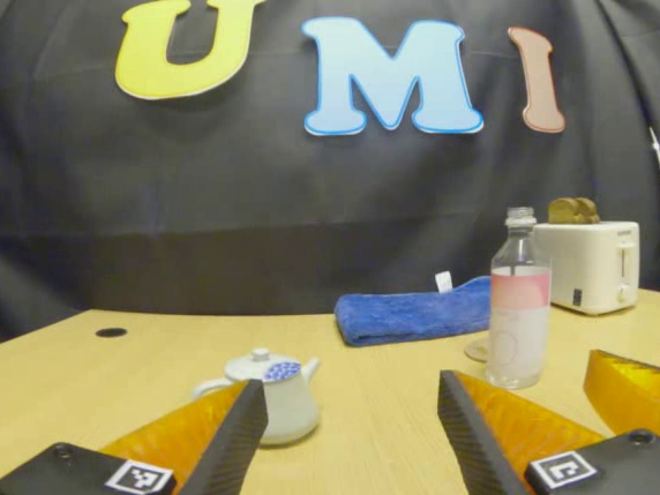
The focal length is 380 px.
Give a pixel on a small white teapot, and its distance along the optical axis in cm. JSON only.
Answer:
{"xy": [280, 388], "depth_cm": 26.3}

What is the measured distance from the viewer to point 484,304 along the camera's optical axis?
0.589 metres

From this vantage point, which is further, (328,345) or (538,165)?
(538,165)

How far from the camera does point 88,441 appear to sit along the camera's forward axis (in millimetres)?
224

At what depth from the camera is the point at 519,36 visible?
2.248 ft

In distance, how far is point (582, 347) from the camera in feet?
1.252

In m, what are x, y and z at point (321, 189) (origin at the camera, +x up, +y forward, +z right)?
(0.124, 0.690, -0.017)

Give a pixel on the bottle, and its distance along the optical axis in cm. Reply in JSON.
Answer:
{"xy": [518, 305], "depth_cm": 31.1}

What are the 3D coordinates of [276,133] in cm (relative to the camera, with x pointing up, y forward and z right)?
(25.1, 67.9, -10.6)

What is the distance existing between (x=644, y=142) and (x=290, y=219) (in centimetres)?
98.8

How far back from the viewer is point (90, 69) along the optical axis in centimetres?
63.0

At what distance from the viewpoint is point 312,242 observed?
2.283 feet

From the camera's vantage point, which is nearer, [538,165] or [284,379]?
[284,379]

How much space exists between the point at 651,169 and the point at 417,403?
38.94 inches

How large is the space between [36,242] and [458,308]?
884 mm

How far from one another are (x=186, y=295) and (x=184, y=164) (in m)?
0.295

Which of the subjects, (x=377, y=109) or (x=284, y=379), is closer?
(x=284, y=379)

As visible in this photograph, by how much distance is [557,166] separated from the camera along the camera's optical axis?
715 millimetres

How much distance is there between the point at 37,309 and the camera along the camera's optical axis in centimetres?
62.5
